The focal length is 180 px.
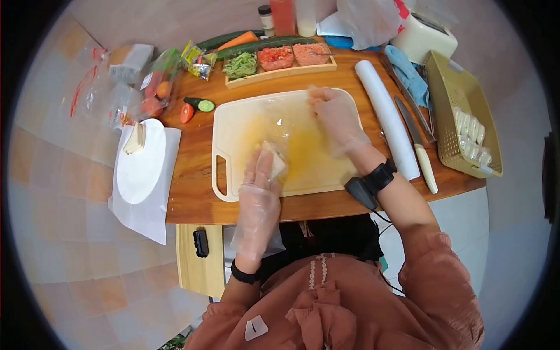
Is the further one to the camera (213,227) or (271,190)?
(213,227)

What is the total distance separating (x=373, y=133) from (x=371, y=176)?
0.122 metres

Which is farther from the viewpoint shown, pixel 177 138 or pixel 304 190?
pixel 177 138

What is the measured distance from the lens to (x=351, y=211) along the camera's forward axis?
0.335 meters

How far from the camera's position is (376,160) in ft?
0.895

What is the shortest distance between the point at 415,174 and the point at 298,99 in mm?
294

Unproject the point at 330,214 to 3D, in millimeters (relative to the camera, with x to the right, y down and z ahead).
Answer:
(92, 70, 335)

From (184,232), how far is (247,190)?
55.7 centimetres

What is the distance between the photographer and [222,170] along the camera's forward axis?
37.4cm

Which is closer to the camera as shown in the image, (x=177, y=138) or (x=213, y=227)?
(x=177, y=138)

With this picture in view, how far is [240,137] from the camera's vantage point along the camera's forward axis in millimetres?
375

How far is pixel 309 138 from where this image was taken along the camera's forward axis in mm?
355

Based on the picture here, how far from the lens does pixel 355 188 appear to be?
30.3 centimetres

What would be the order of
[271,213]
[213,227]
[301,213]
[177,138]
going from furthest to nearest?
[213,227]
[177,138]
[301,213]
[271,213]

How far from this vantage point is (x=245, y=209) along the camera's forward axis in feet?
0.945

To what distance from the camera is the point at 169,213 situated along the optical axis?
373 mm

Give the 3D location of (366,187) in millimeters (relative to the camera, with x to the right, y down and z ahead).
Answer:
(151, 16, 297)

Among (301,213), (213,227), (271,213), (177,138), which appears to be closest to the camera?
(271,213)

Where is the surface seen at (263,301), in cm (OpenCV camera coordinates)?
(-2.9, 19.1, 22.9)

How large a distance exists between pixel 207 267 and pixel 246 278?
1.436ft

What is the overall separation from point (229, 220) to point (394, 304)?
1.076 feet

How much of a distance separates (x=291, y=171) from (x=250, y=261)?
18.6 cm

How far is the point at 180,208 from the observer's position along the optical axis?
0.372 meters
